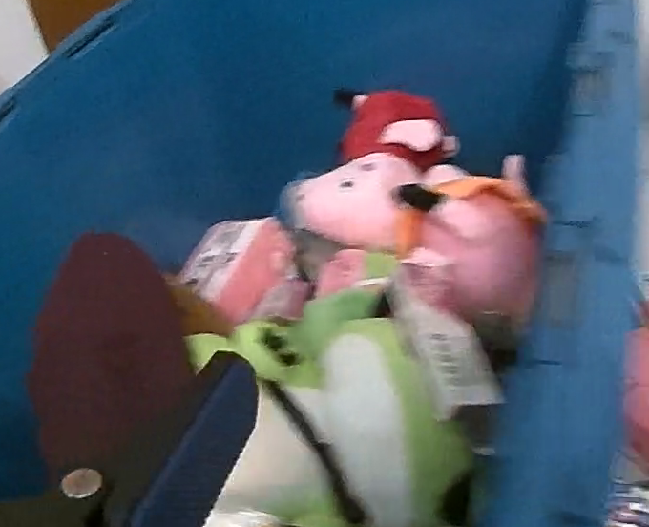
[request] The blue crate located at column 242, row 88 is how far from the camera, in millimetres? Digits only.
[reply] 598
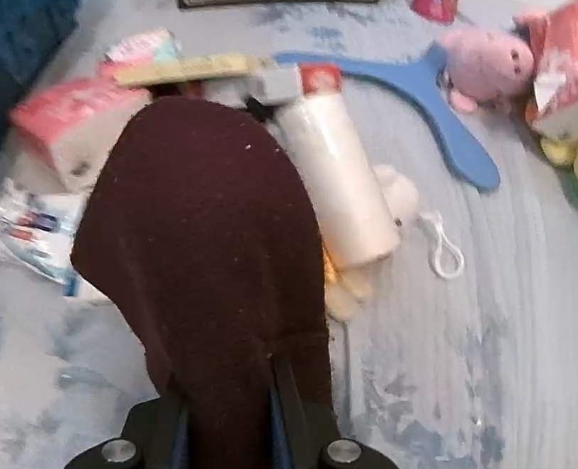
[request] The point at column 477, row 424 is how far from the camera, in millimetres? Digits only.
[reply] 234
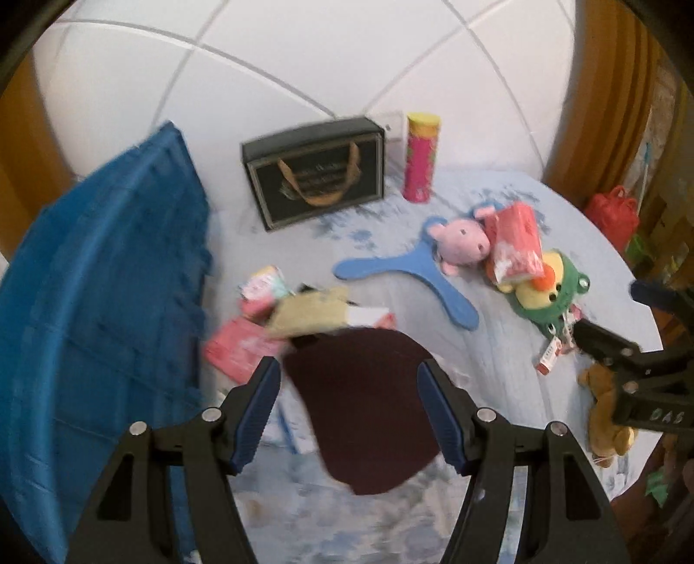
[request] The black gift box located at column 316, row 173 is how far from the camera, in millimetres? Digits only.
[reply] 475
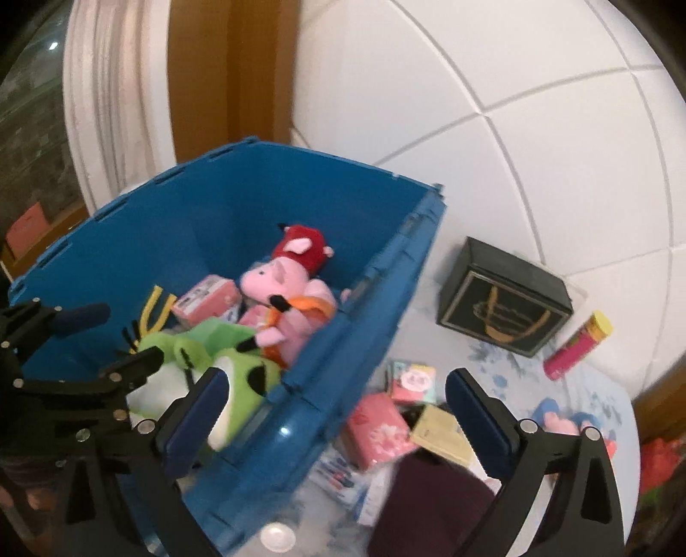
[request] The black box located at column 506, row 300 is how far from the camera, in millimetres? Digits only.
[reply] 444
